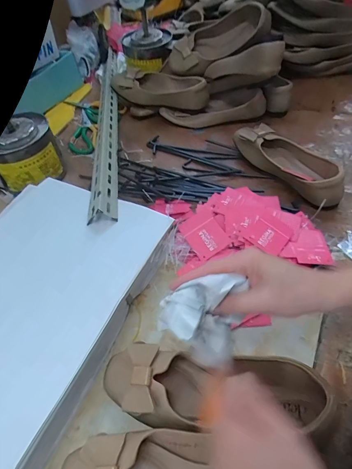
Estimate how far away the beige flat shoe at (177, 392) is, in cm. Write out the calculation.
Opposite edges: (103, 380), (335, 404)
Real size parallel to the image plane ≈ 26.1 cm
Size in the image = √((335 - 103)² + (404 - 380)²) = 233 px
Focal length ≈ 320 px
Depth = focal length · real size / size in the image = 320 · 26.1 / 233 = 35.8 cm
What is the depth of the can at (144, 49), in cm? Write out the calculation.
Opposite edges: (121, 44), (171, 44)
Real size parallel to the image plane ≈ 13.1 cm
Size in the image = 171 - 121 = 50 px
Depth = focal length · real size / size in the image = 320 · 13.1 / 50 = 83.8 cm
